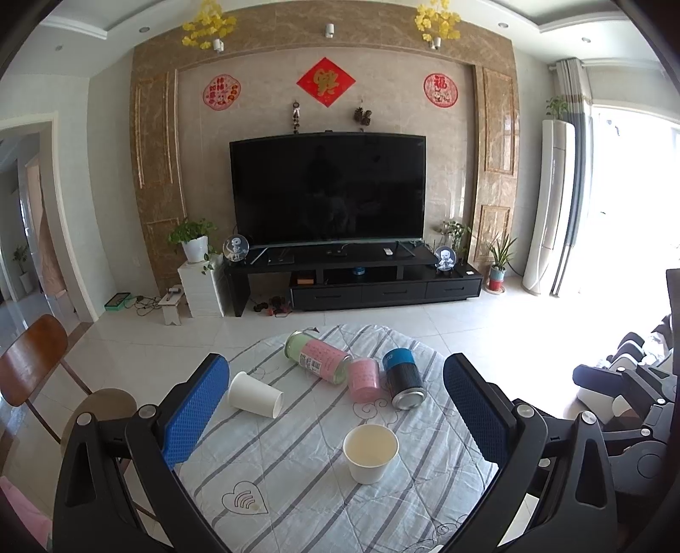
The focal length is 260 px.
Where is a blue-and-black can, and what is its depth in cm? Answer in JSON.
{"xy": [404, 383], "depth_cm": 41.9}
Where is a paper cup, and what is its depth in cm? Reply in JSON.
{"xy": [369, 446], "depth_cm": 29.7}
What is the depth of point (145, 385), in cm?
125.1
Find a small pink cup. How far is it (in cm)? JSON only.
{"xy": [362, 371], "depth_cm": 45.5}
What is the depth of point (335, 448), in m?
0.364
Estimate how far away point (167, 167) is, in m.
1.641
